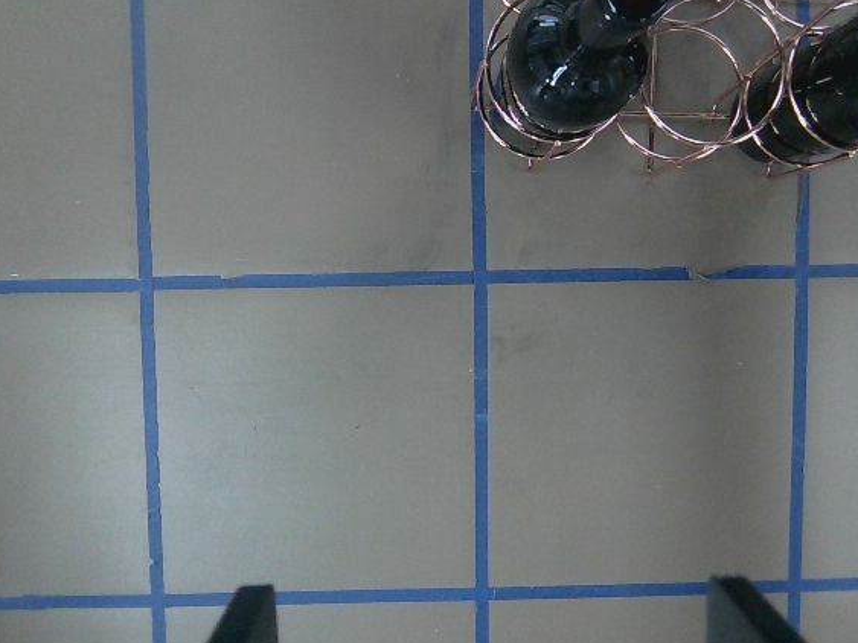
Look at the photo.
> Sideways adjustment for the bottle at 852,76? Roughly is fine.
20 centimetres to the right.
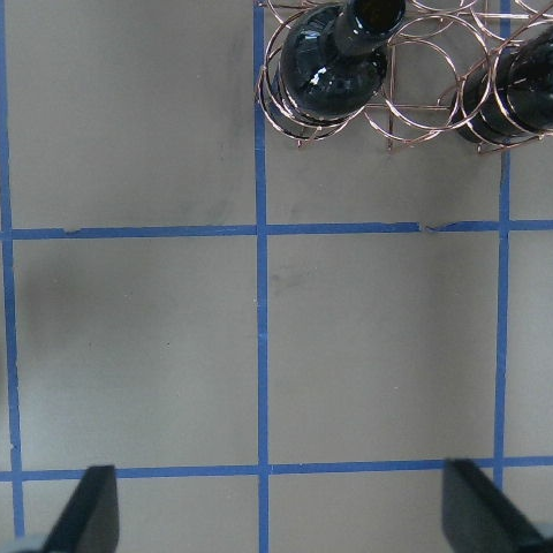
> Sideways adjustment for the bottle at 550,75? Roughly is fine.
20 centimetres to the right.
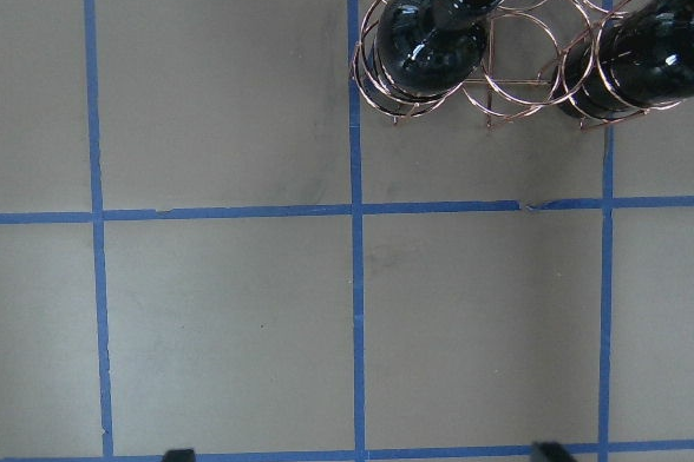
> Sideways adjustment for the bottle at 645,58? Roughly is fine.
20 centimetres to the right.
